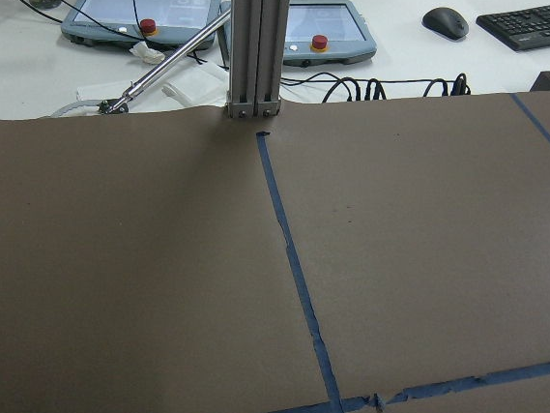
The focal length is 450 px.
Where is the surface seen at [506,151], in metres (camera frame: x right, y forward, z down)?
(0.303, 0.598, -0.072)

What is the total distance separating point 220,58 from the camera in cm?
86.8

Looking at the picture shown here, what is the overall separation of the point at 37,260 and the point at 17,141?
184 millimetres

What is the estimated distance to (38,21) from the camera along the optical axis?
0.909 m

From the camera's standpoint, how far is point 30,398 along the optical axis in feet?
1.123

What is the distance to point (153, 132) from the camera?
22.10 inches

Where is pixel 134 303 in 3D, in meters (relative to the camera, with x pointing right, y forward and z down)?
(-0.128, 0.405, 0.088)

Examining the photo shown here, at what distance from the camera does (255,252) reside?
454 millimetres

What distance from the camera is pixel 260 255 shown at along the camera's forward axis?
45.2 cm

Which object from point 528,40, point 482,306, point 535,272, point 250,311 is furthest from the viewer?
point 528,40

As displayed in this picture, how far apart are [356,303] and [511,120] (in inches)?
15.73

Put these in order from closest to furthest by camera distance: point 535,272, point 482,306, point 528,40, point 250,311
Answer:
1. point 250,311
2. point 482,306
3. point 535,272
4. point 528,40

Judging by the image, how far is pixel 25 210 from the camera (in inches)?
18.24

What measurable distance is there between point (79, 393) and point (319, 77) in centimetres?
67.9

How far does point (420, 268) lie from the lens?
0.459m

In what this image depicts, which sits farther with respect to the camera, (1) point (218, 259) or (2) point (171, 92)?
(2) point (171, 92)

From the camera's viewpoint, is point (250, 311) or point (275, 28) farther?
point (275, 28)

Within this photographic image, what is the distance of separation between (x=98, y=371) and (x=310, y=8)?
2.859ft

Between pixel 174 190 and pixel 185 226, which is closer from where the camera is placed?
pixel 185 226

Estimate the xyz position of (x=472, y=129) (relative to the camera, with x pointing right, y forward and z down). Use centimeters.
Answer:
(26.9, 62.3, -10.6)

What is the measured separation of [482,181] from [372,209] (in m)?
0.154

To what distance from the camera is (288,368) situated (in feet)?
1.239

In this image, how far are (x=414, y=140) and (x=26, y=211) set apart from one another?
1.541ft
